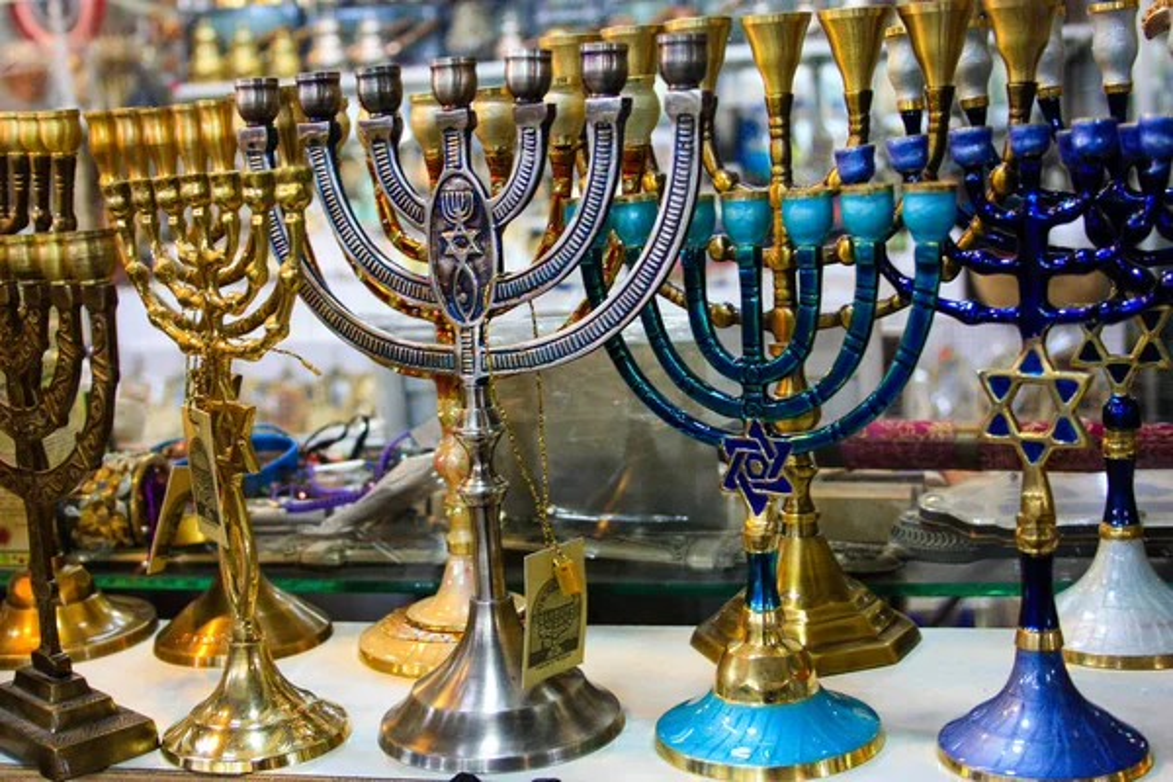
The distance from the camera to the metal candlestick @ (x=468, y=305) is 1076 mm.
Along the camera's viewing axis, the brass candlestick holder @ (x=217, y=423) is 1086 mm out.
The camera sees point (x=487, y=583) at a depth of 1097 mm.
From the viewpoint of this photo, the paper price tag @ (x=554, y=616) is 1081 mm away.
